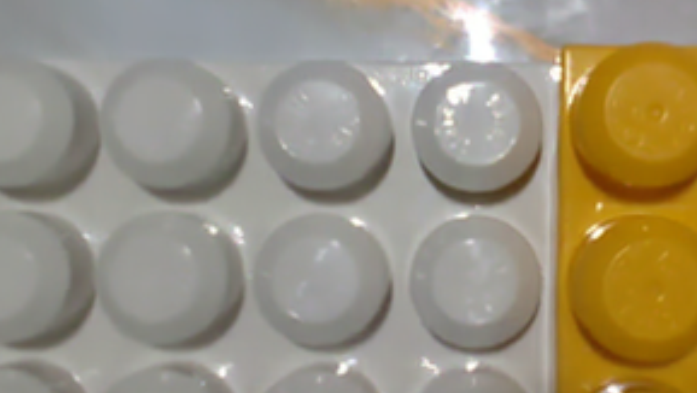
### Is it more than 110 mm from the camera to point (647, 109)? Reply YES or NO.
YES

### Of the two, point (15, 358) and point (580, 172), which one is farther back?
point (15, 358)

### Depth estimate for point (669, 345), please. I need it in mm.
190

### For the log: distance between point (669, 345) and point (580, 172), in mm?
39

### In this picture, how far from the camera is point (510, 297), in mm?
218

